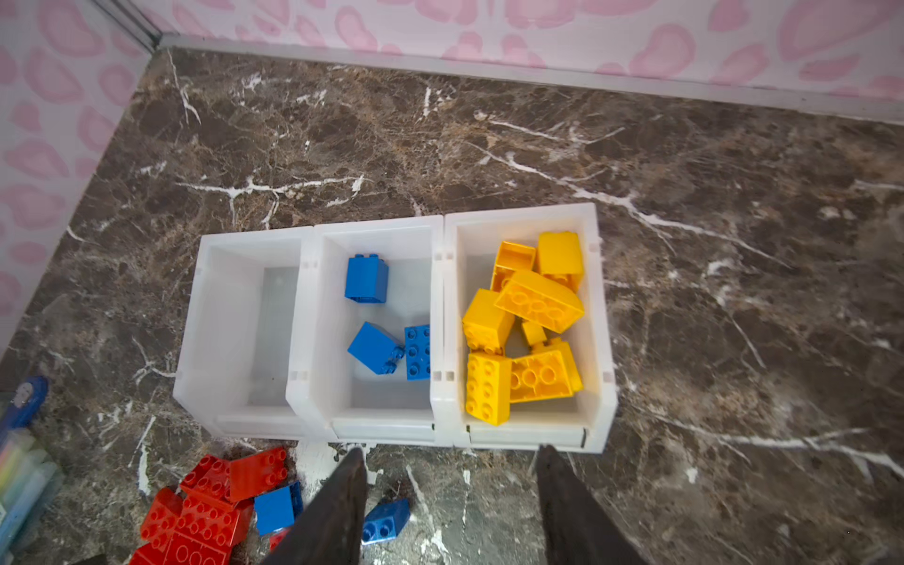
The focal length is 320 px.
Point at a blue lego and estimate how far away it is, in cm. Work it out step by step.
Pixel: (368, 271)
Endpoints: (364, 302), (369, 255)
Size in pixels = √((369 − 364)² + (302 − 255)²) = 47 px
Physical size ≈ 4.5 cm
Distance from the camera = focal length × physical size / size in pixels = 320 × 4.5 / 47 = 30.6 cm
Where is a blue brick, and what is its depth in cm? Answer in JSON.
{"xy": [278, 507], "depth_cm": 30.2}
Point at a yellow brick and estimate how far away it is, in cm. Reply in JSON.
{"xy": [488, 407], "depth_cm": 25.3}
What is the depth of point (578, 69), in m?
0.367
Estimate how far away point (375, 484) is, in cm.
30.6
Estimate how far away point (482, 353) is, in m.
0.271
